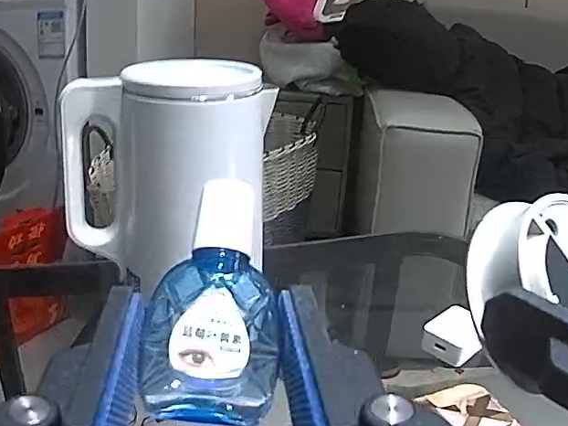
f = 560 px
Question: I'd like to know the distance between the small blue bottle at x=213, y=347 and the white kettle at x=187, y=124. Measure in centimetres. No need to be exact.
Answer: approximately 37cm

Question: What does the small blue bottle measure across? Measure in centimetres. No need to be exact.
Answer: approximately 3cm

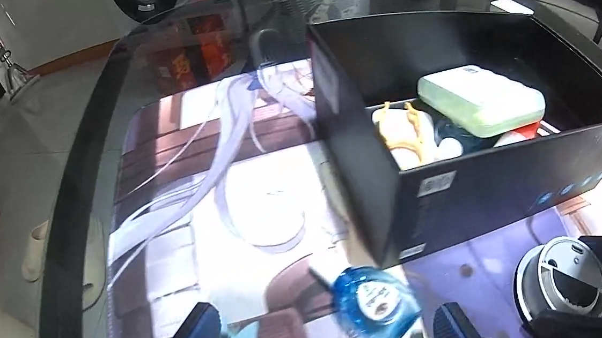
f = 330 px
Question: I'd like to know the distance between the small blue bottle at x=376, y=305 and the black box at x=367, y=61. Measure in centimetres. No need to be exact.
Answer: approximately 15cm

